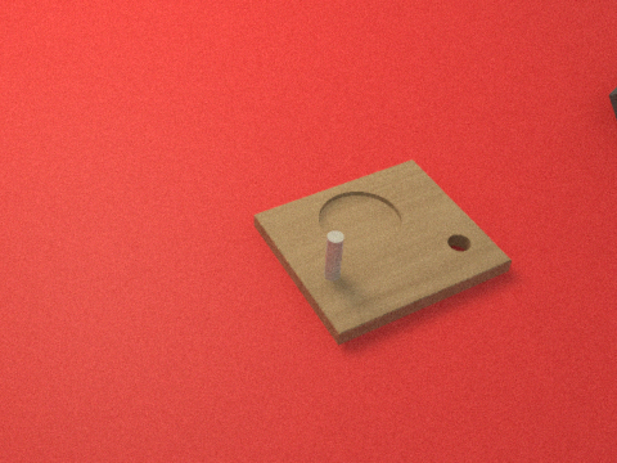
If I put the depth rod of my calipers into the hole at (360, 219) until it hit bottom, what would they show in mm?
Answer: 3
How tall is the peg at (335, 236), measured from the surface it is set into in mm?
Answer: 28
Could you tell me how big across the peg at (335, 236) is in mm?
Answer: 8
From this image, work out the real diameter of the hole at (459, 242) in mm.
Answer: 13
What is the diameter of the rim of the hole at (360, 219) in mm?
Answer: 46
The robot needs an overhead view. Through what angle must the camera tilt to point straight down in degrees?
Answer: 45
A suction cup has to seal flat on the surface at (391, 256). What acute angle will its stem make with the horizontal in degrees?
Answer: 90
